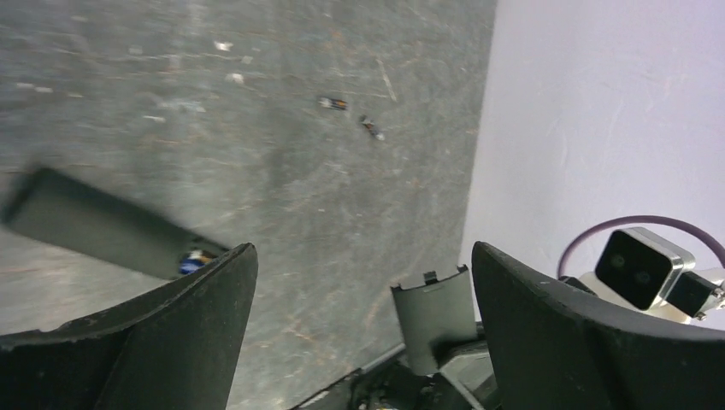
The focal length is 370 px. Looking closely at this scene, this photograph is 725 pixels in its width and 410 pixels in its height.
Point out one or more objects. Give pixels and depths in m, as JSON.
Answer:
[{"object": "cover", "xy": [434, 312], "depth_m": 0.180}]

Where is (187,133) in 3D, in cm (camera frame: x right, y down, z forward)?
(-13.0, -5.2, 26.5)

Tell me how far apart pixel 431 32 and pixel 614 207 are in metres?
0.456

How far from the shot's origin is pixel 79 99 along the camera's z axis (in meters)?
0.210

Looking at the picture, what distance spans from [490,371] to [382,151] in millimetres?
332

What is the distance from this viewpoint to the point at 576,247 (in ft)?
2.282

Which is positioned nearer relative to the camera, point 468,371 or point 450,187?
point 468,371

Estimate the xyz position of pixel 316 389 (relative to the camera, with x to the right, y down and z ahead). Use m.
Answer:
(-0.062, 0.220, 0.441)

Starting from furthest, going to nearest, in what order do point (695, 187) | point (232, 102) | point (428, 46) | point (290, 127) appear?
1. point (695, 187)
2. point (428, 46)
3. point (290, 127)
4. point (232, 102)

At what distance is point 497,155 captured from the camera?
30.46 inches

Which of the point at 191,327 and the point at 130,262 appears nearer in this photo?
the point at 191,327

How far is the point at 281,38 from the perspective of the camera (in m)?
0.320

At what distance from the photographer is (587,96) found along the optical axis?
68.7 centimetres

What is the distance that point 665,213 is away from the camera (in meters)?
0.624

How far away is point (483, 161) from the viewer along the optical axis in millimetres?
789

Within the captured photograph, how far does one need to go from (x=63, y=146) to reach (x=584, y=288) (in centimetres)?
33.8

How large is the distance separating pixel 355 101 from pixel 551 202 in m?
0.493

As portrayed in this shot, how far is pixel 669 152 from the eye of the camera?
2.037 ft
